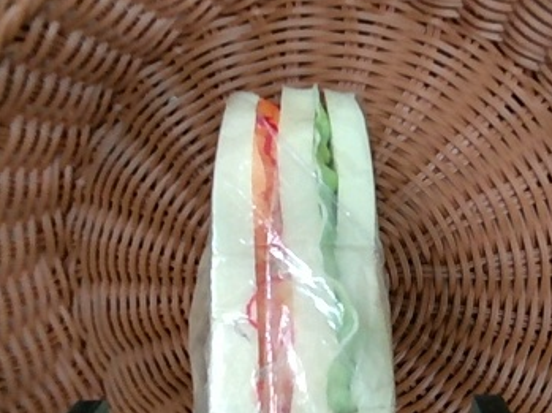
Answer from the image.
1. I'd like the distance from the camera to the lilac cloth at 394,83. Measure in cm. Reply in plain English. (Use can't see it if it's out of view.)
can't see it
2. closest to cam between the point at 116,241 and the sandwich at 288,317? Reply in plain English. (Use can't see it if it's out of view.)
The closer one is the sandwich at 288,317.
